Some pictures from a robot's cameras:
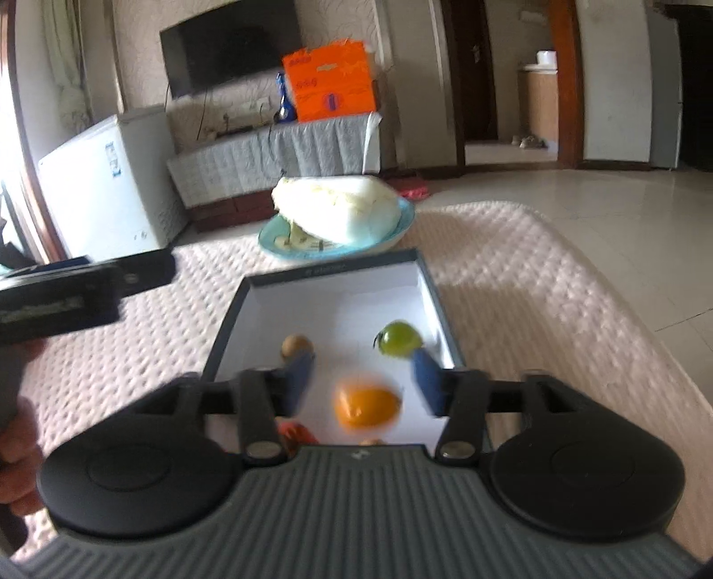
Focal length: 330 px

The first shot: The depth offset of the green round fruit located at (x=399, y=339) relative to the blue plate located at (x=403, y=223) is -0.15 m.
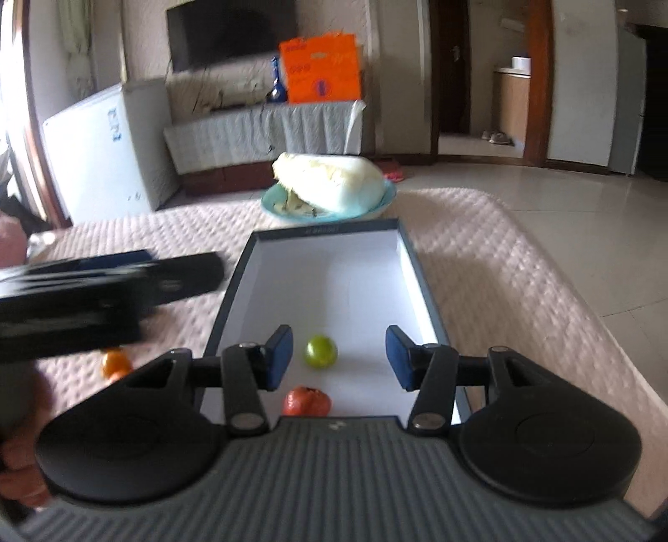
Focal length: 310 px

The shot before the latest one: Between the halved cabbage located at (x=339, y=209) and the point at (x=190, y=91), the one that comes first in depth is the halved cabbage located at (x=339, y=209).
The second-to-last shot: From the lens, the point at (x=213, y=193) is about 1.72 m away.
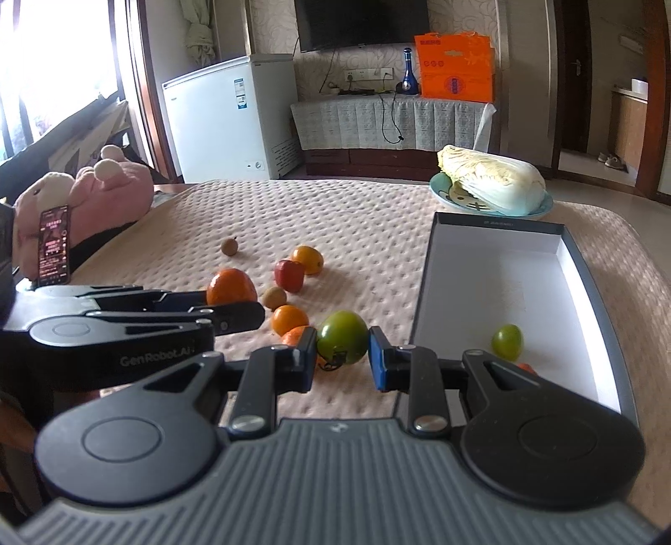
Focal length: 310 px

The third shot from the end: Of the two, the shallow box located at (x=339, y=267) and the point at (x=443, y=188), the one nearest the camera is the shallow box located at (x=339, y=267).
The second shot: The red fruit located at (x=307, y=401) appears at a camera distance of 0.17 m.
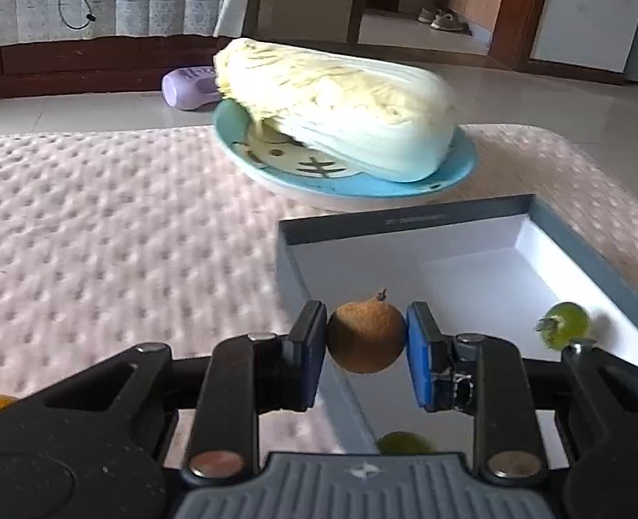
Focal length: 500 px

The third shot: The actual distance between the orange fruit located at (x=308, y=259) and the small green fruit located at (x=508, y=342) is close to 0.22 m.
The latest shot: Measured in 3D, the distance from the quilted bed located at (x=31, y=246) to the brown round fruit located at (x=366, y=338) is 0.24 m.
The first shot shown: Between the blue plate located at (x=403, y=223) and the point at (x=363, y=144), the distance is 1.33 m.
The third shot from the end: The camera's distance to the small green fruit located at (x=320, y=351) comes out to 0.23 m.
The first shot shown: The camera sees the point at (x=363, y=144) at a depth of 1.58 m.
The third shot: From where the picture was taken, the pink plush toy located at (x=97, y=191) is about 0.47 m away.
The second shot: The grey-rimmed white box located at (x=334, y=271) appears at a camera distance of 0.34 m.
